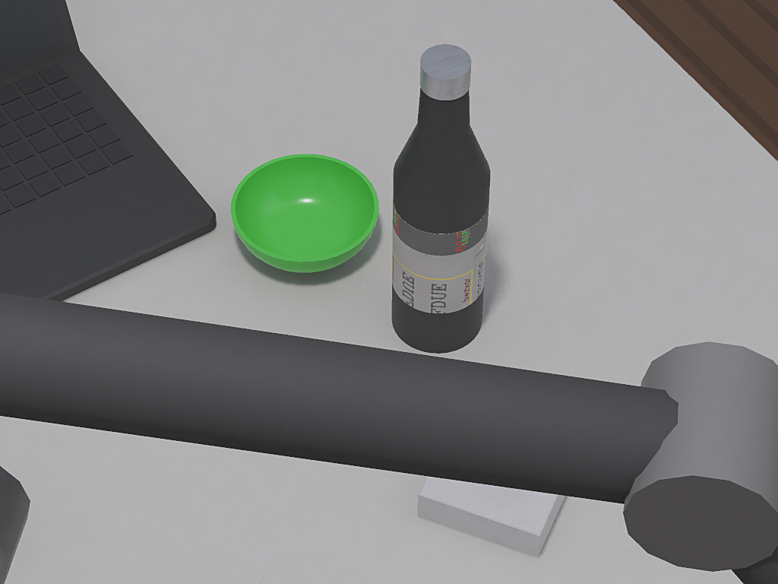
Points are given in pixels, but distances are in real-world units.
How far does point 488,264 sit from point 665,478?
52.2 cm

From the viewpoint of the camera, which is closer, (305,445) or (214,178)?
(305,445)

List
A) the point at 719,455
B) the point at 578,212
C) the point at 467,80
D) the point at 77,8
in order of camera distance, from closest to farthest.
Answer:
1. the point at 719,455
2. the point at 467,80
3. the point at 578,212
4. the point at 77,8

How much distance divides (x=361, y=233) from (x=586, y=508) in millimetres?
260

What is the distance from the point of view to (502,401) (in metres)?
1.020

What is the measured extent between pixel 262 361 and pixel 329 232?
0.525m

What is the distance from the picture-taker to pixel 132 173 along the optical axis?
1554mm

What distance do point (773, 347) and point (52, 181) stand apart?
0.503m

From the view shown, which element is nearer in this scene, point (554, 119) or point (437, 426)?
point (437, 426)

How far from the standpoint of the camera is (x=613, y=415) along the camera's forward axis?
1.025m

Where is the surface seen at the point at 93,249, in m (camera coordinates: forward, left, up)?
(1.507, 0.199, 0.028)

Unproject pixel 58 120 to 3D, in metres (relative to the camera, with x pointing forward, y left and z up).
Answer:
(1.587, 0.234, 0.121)

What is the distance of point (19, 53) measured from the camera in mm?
1614

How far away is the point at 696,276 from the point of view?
4.957ft

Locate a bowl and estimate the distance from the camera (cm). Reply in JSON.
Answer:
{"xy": [305, 212], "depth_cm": 154.2}

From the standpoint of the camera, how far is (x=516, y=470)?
3.360 ft

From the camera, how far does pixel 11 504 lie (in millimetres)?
1127

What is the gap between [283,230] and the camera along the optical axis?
1.531 m
